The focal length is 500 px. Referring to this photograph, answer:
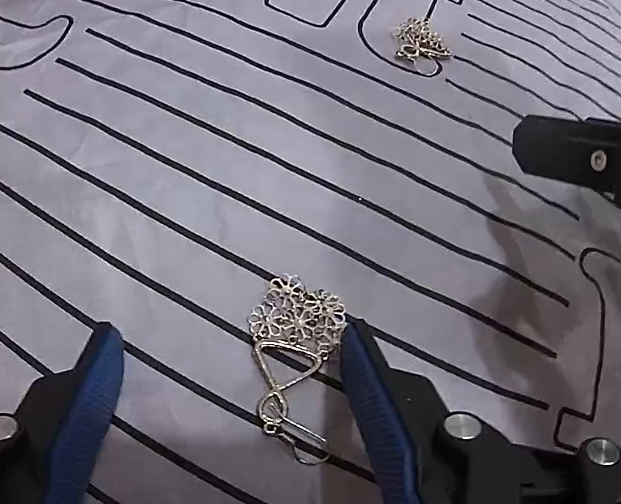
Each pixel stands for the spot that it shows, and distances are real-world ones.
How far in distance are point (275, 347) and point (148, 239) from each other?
0.156 ft

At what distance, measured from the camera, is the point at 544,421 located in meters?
0.130

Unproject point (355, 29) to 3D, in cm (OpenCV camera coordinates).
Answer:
(2.2, -9.3, 19.7)

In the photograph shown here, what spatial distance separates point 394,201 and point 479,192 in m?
0.033

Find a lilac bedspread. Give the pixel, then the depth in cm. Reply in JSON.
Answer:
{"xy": [147, 193], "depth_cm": 14.4}

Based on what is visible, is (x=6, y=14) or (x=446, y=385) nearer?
(x=446, y=385)

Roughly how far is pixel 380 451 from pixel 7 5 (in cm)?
22.7

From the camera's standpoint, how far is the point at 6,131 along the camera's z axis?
0.477 feet

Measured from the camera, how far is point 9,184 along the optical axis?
0.136 m

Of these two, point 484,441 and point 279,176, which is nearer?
point 484,441

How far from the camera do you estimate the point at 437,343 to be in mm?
138

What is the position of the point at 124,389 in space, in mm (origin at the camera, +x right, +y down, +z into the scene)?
(-45, 36, 116)

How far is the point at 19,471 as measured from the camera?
6.5cm

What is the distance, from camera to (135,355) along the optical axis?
0.121 metres

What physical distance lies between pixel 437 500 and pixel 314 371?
6.1 cm

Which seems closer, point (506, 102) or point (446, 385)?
point (446, 385)

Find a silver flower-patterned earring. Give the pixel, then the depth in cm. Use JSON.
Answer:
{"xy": [297, 323], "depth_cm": 13.4}

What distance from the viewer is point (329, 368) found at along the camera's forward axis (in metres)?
0.130

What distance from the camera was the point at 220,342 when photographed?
5.01 inches
